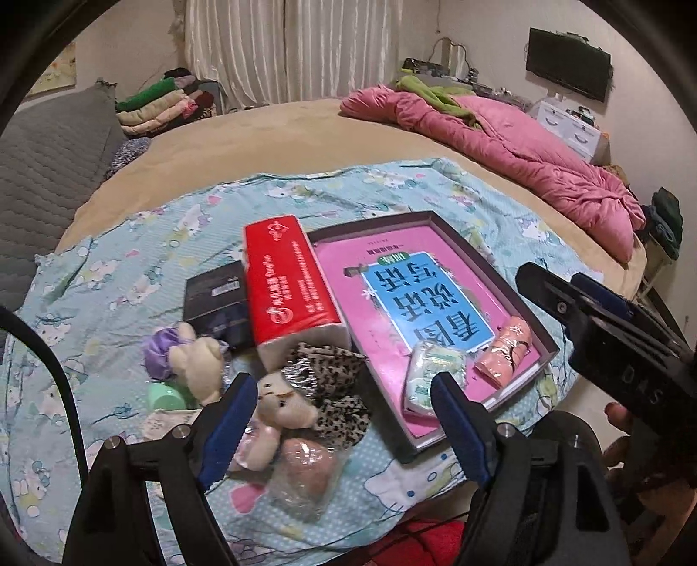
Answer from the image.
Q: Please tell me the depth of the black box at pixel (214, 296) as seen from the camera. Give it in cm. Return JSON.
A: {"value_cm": 25.3}
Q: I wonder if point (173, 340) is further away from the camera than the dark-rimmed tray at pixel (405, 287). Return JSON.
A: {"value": false}
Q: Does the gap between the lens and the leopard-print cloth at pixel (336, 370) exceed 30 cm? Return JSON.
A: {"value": false}
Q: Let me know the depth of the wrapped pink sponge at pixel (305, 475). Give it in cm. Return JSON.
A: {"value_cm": 16.8}
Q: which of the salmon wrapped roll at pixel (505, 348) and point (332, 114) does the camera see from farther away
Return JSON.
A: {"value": "point (332, 114)"}
